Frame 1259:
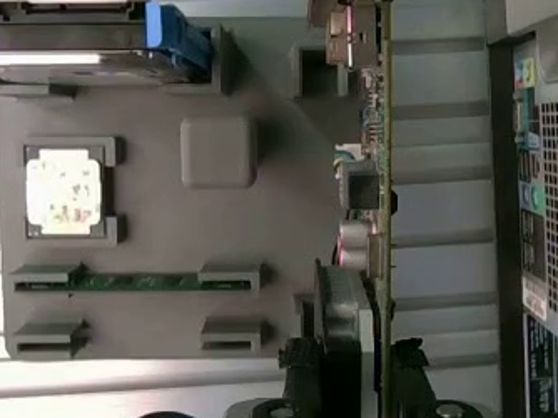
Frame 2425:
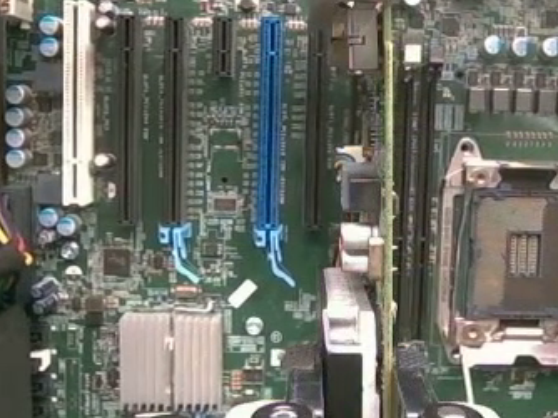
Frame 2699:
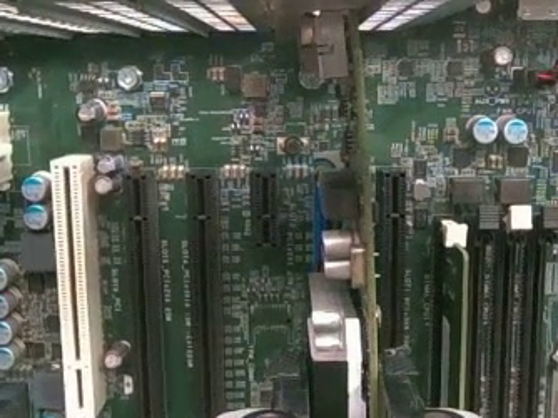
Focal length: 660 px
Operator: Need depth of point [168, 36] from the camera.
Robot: roughly 20.9 cm
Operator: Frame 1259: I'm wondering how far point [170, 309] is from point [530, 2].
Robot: roughly 26.9 cm
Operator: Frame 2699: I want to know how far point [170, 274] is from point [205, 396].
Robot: roughly 4.4 cm
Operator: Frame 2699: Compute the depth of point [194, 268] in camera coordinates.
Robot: roughly 22.2 cm
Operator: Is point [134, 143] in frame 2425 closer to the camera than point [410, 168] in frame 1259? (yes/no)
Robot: yes
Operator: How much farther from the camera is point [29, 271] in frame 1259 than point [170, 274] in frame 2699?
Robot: 16.8 cm
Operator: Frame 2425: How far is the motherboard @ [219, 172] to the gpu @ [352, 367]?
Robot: roughly 17.0 cm
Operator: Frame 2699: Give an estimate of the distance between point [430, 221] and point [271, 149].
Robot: roughly 5.8 cm
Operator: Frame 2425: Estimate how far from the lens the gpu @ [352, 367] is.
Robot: roughly 13.4 cm
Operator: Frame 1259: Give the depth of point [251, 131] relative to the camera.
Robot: roughly 26.0 cm
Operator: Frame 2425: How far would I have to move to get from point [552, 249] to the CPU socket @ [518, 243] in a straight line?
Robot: roughly 1.5 cm
